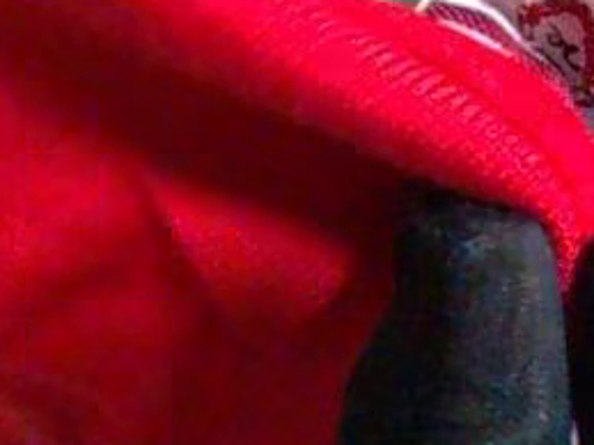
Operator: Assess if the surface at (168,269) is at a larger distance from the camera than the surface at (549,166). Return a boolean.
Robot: true
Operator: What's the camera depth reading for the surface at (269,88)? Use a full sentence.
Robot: From the lens, the surface at (269,88) is about 3.0 inches away.
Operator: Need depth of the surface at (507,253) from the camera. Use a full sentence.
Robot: By my estimate, the surface at (507,253) is 2.7 inches from the camera.
